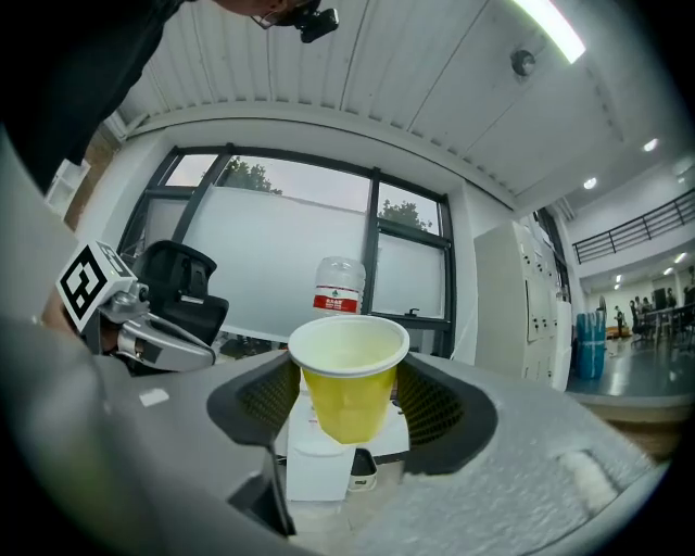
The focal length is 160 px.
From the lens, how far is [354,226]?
1.41 meters

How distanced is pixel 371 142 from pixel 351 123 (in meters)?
0.27

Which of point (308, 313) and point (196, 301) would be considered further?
point (308, 313)

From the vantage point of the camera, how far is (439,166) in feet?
4.60

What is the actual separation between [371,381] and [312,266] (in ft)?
4.00

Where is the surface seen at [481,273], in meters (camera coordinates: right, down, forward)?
(1.095, -0.011, 1.129)

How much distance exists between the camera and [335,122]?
1.19m

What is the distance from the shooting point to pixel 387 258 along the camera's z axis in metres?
1.38

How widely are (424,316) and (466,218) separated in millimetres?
1039

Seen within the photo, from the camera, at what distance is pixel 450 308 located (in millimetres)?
1350

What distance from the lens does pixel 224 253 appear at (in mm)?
1139

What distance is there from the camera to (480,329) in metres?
1.03

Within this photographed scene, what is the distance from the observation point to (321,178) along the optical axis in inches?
57.84

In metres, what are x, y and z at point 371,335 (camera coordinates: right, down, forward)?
(0.018, 0.044, 0.115)

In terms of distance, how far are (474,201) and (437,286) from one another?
102.2cm

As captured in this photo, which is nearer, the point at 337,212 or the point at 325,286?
the point at 325,286

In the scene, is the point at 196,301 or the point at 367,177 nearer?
the point at 196,301

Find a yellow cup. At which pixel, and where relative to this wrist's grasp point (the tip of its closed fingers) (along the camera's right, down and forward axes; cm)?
[345, 390], offset (0.6, 1.8, -1.8)
